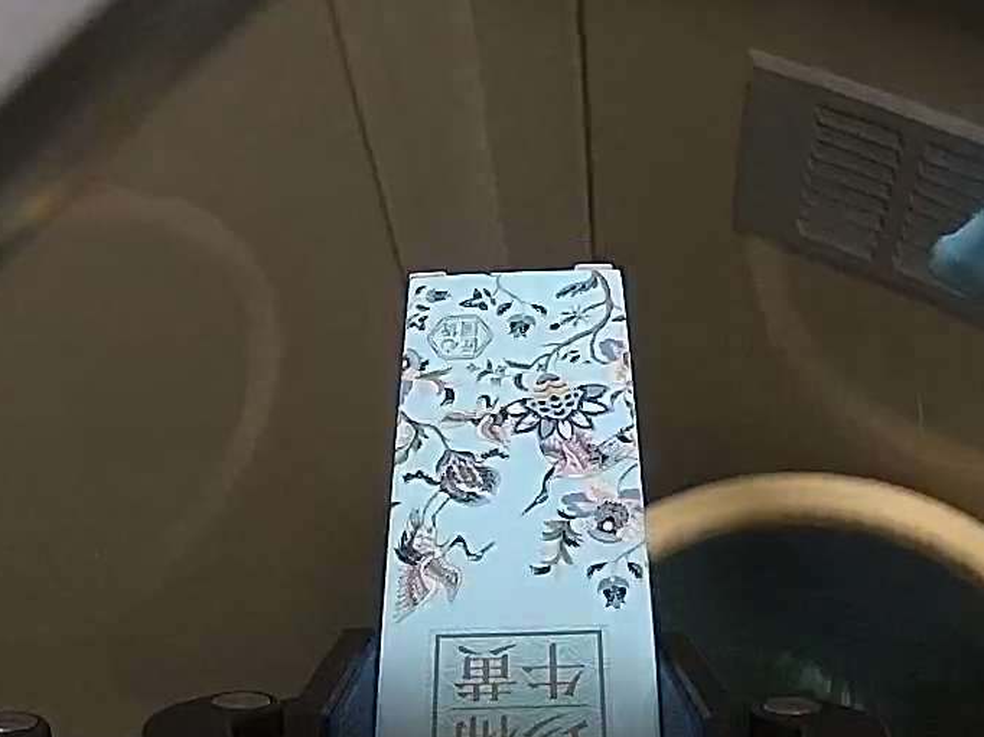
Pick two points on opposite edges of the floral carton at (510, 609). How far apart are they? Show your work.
Actual size ≈ 3.8 cm
Edge pixels: (381, 609), (652, 609)
Size in the image = 652 - 381 = 271 px
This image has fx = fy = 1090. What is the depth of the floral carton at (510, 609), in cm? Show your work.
Distance = focal length × actual size / size in the image = 1090 × 3.8 / 271 = 15.3 cm
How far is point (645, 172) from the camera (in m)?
0.411
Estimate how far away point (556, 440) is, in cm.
17.0
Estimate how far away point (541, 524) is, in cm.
15.9
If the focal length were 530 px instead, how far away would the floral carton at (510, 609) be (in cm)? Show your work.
Distance = focal length × actual size / size in the image = 530 × 3.8 / 271 = 7.4 cm
